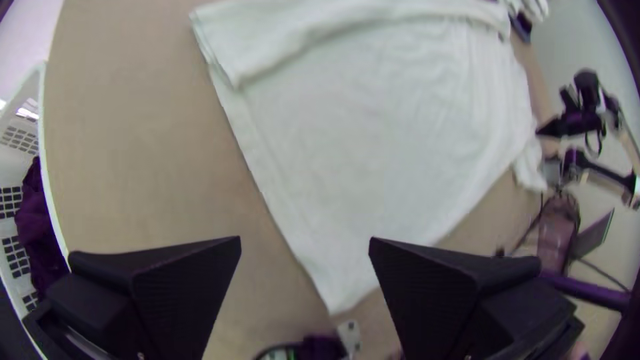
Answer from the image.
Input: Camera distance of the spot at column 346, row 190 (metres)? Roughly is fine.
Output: Around 0.23 m
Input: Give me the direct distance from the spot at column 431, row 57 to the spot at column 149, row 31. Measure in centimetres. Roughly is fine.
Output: Around 36 cm
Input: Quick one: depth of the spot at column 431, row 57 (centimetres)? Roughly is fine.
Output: Around 25 cm
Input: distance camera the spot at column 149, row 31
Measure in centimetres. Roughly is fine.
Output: Around 17 cm
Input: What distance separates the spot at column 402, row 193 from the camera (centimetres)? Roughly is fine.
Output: Around 24 cm
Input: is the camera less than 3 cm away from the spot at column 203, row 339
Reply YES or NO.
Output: NO
